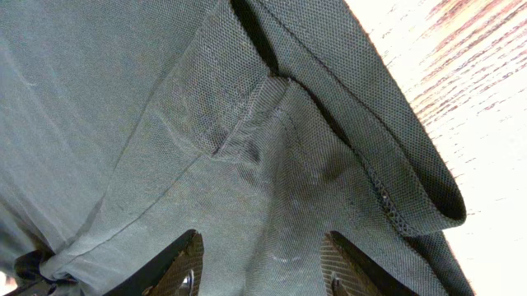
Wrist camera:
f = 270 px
**is it lined up with the fabric @ (207,116) within 0.017 m or not
(A) No (B) Yes**
(A) No

**Give me the depth of the fabric @ (207,116).
(A) 0.03 m (B) 0.01 m (C) 0.13 m (D) 0.06 m**
(C) 0.13 m

